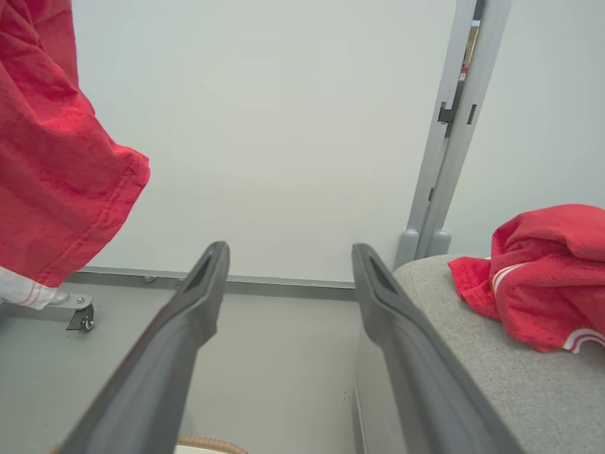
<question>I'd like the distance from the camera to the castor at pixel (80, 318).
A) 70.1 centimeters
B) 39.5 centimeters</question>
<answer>A</answer>
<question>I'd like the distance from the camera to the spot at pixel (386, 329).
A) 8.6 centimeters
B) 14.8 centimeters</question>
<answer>A</answer>
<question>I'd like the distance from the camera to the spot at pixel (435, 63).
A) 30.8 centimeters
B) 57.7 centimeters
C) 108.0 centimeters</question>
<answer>B</answer>
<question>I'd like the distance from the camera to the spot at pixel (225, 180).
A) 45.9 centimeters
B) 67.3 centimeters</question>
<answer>B</answer>
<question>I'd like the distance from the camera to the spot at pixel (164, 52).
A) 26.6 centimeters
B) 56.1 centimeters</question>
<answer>B</answer>
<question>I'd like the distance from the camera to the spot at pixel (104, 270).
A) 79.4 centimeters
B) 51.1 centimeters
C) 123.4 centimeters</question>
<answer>A</answer>
